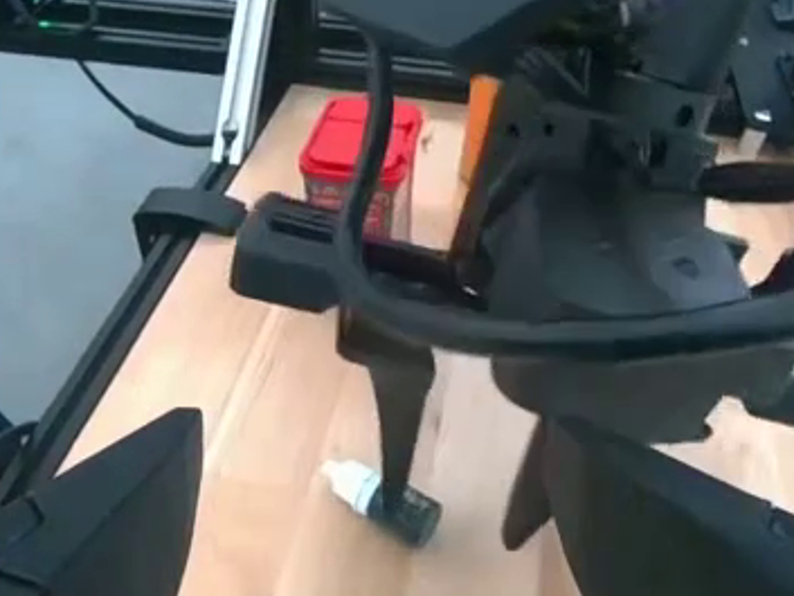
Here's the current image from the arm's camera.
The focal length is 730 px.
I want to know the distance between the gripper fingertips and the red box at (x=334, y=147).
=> 23.5 centimetres
